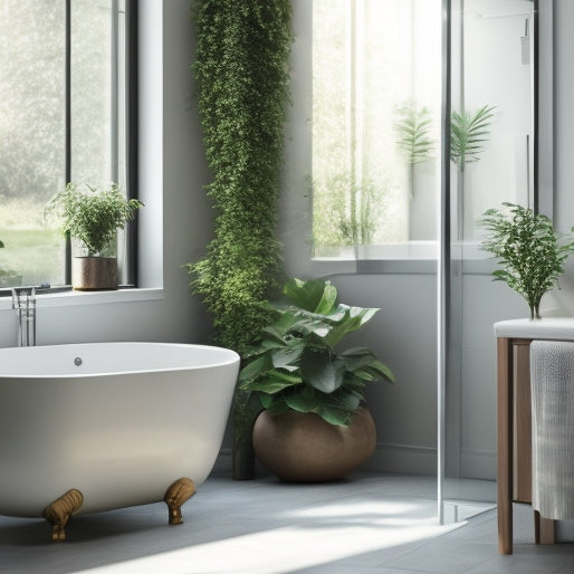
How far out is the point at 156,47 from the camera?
5802mm

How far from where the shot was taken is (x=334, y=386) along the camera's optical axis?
529 centimetres

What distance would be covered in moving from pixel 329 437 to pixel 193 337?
3.09 feet

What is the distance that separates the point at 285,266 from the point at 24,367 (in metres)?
1.44

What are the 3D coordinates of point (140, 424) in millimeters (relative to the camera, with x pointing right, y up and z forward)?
(-509, -478, 4448)

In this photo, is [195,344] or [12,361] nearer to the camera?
[12,361]

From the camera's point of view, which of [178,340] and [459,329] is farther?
[178,340]

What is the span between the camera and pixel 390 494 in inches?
206

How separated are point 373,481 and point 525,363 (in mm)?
1463

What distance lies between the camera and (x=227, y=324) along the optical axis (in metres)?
5.67

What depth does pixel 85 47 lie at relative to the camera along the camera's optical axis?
5.70 m

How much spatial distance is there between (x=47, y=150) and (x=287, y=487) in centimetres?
177

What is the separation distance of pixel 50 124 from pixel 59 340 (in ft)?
3.13

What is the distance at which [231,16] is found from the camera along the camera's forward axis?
18.6ft

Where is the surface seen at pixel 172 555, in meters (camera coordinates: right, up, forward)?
(-0.38, -0.88, 4.22)

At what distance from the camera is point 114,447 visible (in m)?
4.40

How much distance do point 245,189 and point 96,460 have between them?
68.3 inches

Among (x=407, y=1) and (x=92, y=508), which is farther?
(x=407, y=1)

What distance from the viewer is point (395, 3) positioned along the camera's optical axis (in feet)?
18.4

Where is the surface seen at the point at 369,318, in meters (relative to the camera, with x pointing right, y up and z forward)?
(0.35, -0.14, 5.45)

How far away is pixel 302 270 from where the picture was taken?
5.87m
